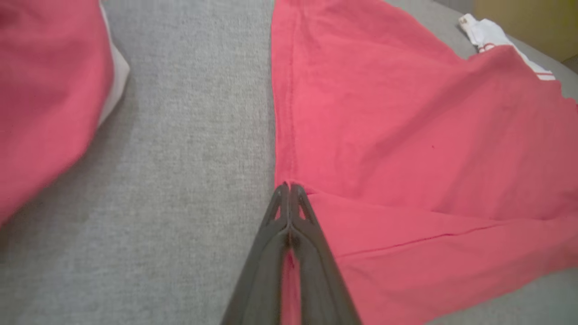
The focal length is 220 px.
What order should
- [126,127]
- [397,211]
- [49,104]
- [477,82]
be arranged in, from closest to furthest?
[49,104] < [126,127] < [397,211] < [477,82]

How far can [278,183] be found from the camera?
4.68 inches

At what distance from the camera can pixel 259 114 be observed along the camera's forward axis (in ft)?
0.431

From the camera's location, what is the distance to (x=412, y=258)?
12.4 cm

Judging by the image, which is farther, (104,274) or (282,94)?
(282,94)

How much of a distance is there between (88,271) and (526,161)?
316mm

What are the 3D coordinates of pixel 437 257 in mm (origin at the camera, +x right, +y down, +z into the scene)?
(88, 51, 128)

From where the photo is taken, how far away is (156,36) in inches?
5.02

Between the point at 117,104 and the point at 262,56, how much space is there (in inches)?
3.49

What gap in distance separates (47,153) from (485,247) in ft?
0.767

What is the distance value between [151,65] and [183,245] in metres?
0.100

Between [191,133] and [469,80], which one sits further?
[469,80]

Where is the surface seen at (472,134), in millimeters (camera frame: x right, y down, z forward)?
(145, -30, 170)

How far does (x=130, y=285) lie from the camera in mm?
94

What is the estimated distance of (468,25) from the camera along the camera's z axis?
0.826ft

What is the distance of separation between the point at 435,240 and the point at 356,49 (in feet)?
0.449

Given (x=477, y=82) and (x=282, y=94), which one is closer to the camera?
(x=282, y=94)

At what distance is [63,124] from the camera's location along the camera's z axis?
0.087 meters

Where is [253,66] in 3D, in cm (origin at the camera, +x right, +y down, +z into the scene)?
(-2.3, -6.8, 14.0)

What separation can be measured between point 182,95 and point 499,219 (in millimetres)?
236

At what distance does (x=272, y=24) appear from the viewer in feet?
0.496

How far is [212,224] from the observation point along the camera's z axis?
109mm

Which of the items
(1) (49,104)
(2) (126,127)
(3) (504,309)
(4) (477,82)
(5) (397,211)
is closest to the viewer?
(1) (49,104)
